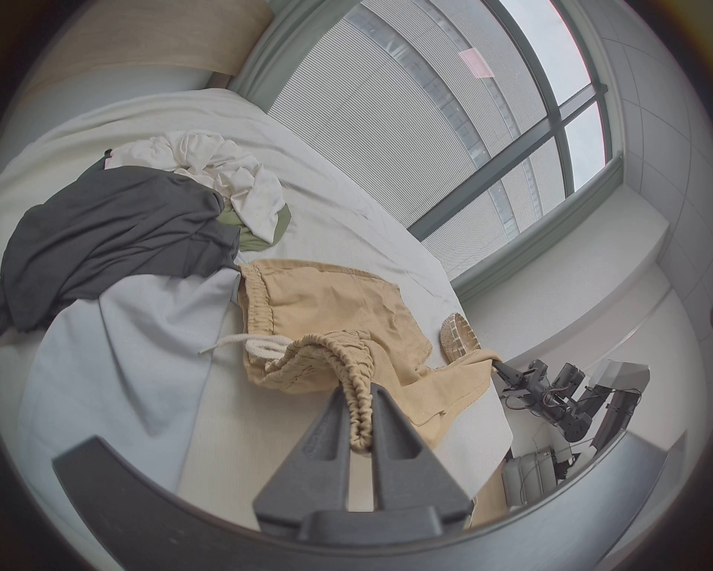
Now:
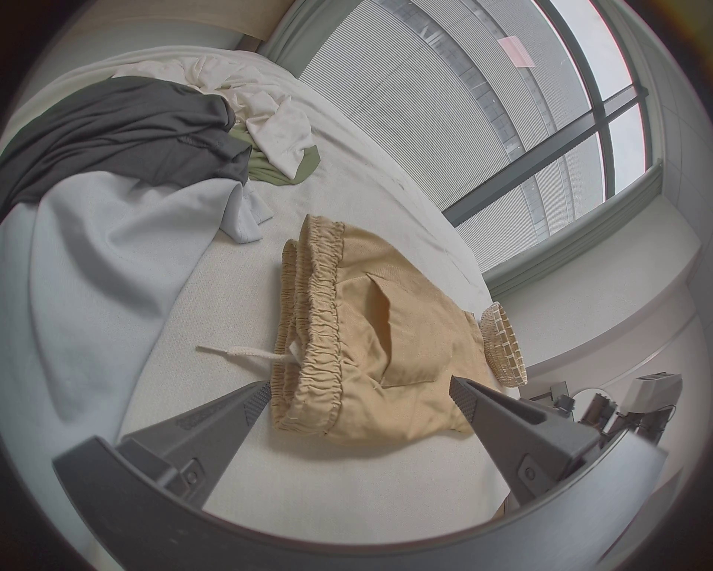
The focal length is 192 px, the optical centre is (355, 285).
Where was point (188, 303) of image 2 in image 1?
[221, 351]
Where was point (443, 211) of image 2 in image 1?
[413, 224]
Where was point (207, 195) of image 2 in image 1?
[222, 283]
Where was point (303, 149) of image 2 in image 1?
[277, 213]
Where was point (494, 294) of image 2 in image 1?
[469, 296]
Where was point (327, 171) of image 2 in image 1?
[297, 225]
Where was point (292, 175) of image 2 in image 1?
[271, 240]
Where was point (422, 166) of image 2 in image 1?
[386, 189]
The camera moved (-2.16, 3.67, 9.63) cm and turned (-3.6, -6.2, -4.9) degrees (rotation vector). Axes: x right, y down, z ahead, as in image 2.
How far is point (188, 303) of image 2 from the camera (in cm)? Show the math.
In image 1: (221, 351)
Lens distortion: too large to triangulate
Estimated depth ≈ 10.2 cm
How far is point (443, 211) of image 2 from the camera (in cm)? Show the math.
In image 1: (413, 224)
Lens distortion: too large to triangulate
Estimated depth ≈ 133.2 cm
